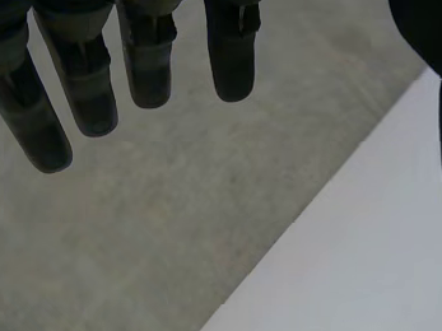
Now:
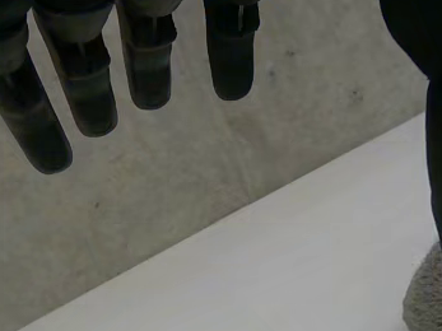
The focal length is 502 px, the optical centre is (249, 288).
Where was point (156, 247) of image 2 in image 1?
[302, 203]
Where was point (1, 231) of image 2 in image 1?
[157, 239]
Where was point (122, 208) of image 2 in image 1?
[259, 175]
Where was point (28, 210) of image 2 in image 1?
[174, 210]
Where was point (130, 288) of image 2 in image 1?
[302, 248]
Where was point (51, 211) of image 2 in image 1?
[195, 204]
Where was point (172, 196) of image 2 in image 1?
[302, 145]
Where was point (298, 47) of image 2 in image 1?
out of view
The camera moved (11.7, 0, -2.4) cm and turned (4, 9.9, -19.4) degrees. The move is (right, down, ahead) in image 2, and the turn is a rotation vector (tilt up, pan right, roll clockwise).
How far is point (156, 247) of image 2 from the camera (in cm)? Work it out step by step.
Match in image 1: (302, 203)
Lens distortion: small
Corrected for the turn = (302, 203) rotated by (-4, -9.9, 19.4) degrees = (236, 246)
Shift in x = 236 - 156 = 80 px
Pixels from centre = 236 - 249 = -13 px
Depth = (focal length * move right - pixels from centre * move ahead) / shift = (502 * 11.7 - (-13) * (-2.4)) / 80 = (5873.4 - 31.2) / 80 = 5842.2 / 80 = 73.0 cm
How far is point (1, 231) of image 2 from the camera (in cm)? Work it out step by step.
Match in image 1: (157, 239)
Lens distortion: small
Corrected for the turn = (157, 239) rotated by (-4, -9.9, 19.4) degrees = (83, 228)
Shift in x = 83 - 1 = 82 px
Pixels from centre = 83 - 249 = -166 px
Depth = (focal length * move right - pixels from centre * move ahead) / shift = (502 * 11.7 - (-166) * (-2.4)) / 82 = (5873.4 - 398.4) / 82 = 5475 / 82 = 66.8 cm
